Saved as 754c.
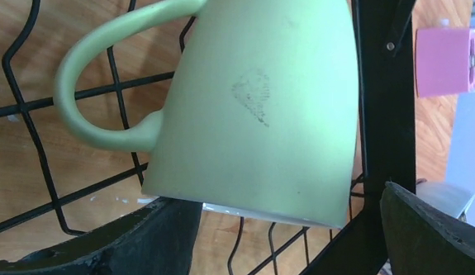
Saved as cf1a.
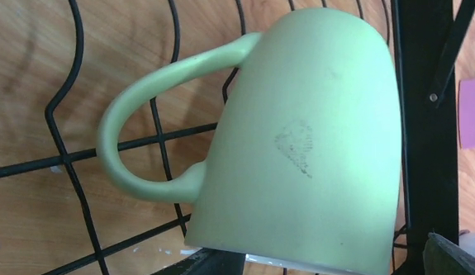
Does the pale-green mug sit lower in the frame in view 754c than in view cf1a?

no

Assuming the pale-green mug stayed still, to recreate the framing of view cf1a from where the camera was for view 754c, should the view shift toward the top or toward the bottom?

toward the top

